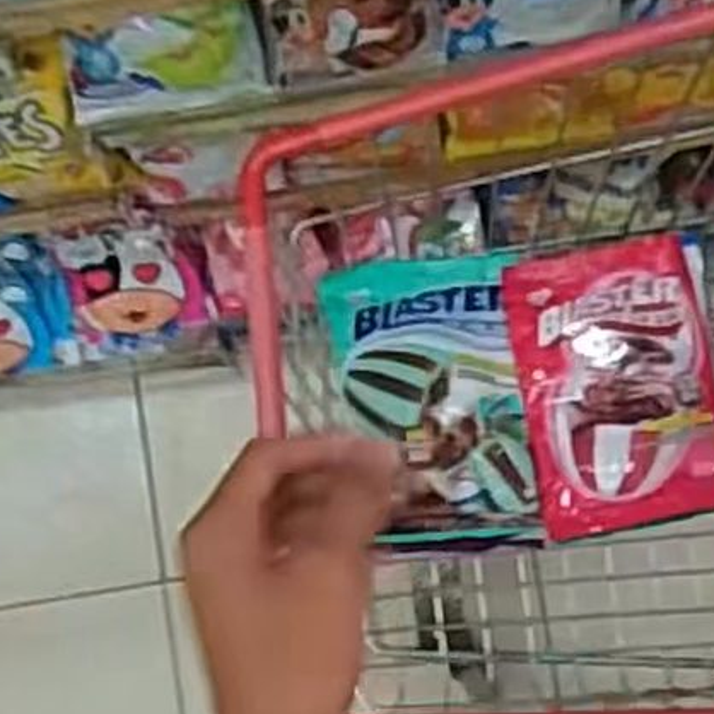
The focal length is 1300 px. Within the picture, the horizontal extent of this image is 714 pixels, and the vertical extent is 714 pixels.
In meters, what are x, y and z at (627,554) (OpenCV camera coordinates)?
(0.193, 0.140, 0.899)

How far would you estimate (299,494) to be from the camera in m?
0.496

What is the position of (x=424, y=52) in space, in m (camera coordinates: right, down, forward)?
(0.049, -0.205, 0.917)

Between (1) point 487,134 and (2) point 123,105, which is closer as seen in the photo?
(2) point 123,105

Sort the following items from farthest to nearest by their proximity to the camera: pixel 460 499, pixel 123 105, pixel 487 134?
pixel 487 134
pixel 123 105
pixel 460 499

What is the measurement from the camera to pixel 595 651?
2.930 ft

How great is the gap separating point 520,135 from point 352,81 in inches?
8.93

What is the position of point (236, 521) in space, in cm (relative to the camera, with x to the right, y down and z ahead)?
(-4.1, 5.8, 45.6)

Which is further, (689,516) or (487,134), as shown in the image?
(487,134)

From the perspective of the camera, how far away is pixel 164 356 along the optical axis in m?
1.305

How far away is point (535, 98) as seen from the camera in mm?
1083

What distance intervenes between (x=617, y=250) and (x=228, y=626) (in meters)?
0.557

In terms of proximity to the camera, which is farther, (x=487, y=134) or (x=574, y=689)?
(x=487, y=134)

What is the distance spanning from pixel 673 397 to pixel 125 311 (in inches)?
23.93

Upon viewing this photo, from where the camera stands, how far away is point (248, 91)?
0.949 metres

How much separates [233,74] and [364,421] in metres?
0.254

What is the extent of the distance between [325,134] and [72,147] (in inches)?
14.23

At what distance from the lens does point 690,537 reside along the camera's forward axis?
35.54 inches

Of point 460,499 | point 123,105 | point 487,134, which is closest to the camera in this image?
point 460,499

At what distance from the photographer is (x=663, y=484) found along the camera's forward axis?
865mm

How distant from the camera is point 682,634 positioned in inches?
35.17

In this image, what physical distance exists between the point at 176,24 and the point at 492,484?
0.364 m

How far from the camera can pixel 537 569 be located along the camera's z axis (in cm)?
90.4
